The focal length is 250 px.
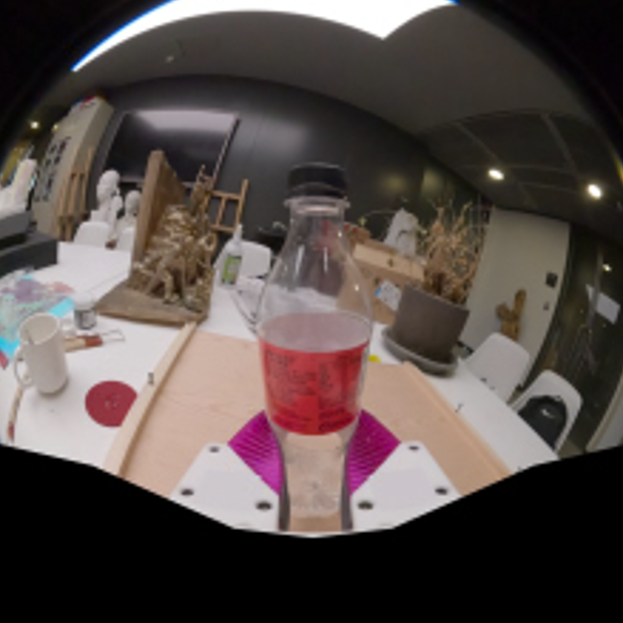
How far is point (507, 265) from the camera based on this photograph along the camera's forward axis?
3151 millimetres

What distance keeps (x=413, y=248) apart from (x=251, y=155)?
191.8 cm

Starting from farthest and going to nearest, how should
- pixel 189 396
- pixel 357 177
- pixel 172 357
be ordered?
1. pixel 357 177
2. pixel 172 357
3. pixel 189 396

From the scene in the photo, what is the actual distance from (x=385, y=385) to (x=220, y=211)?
2275 millimetres

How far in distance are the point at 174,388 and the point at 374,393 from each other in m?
0.353

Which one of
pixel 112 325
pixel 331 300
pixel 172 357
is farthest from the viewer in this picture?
pixel 112 325

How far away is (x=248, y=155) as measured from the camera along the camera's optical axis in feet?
6.811

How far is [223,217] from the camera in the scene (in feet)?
7.252

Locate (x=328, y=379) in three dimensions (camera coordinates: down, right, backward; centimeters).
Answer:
(2.6, 0.6, -9.2)

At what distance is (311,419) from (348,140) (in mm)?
2963

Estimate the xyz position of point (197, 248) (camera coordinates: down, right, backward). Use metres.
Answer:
(-0.165, -0.301, -0.595)

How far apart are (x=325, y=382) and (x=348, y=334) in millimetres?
21

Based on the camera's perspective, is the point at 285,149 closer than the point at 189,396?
No

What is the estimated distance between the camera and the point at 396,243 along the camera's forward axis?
233.6cm

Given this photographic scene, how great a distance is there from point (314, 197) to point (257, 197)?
2.461 m

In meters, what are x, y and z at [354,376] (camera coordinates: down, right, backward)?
(0.027, 0.017, -0.098)

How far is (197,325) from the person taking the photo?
51.1cm

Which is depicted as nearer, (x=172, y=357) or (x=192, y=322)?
(x=172, y=357)

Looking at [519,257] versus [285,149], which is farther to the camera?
[519,257]

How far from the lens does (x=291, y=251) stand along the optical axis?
9.3 cm

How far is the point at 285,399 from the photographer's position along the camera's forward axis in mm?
98

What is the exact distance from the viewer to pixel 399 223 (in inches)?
90.32

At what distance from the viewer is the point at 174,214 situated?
0.577 meters
